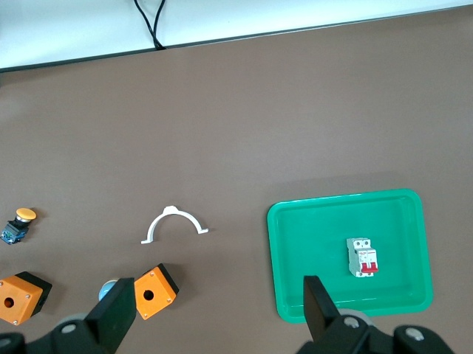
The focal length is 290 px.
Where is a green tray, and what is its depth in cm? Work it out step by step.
Position in the image: (309, 230)
Opposite edges: (272, 265), (427, 248)
Span in the image = sqrt((427 - 272)^2 + (265 - 248)^2) = 156 px
Real span ≈ 33.2 cm
Distance from the camera = focal length * real span / span in the image = 290 * 33.2 / 156 = 61.7 cm
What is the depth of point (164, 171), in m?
0.656
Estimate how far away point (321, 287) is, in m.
0.134
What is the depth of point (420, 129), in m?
0.638
